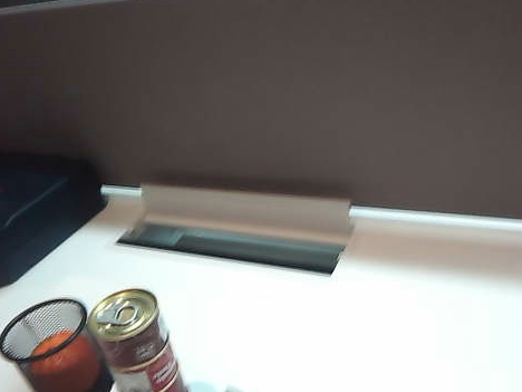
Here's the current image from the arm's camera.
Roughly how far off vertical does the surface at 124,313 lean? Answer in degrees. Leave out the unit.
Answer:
87
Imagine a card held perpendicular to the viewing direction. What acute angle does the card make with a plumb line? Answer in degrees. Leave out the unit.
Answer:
29
